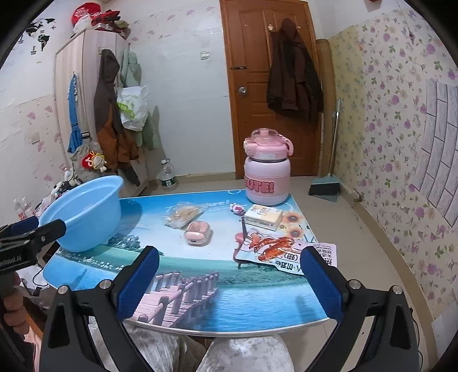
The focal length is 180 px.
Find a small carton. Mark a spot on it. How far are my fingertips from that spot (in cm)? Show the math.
Where the fingertips would meet: at (230, 244), depth ≈ 12.9 cm
Small carton: at (268, 217), depth ≈ 30.6 cm
Ahead = object depth - fingertip depth = 30.6 - 12.9 = 17.7 cm
Right of the fingertips ≈ 6.8 cm
Down from the fingertips ≈ 0.1 cm
Straight-line distance = √(ahead² + right² + down²) = √(17.7² + 6.8² + 0.1²) = 19.0 cm
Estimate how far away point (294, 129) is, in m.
1.50
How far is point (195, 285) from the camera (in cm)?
21.3
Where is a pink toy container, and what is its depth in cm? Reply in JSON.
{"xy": [268, 167], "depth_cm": 33.4}
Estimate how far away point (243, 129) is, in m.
1.54
